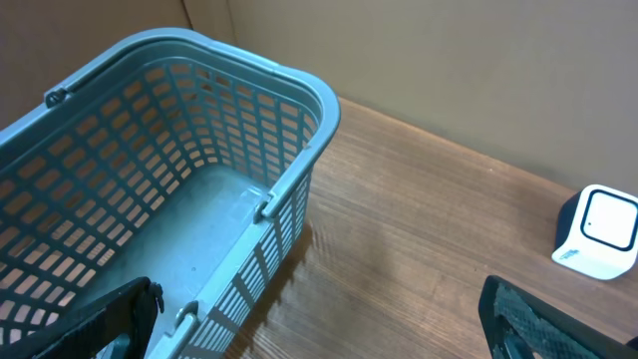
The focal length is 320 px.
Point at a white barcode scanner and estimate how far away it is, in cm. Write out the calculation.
Position in the image: (596, 249)
Edges: (586, 274), (612, 189)
Size in pixels = √((612 - 586)² + (274 - 189)²) = 89 px
True size ≈ 14.1 cm
Distance from the camera = focal length · true size / size in pixels = 320 · 14.1 / 89 = 50.7 cm
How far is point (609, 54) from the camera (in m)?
0.444
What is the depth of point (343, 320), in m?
0.487
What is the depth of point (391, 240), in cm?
55.9
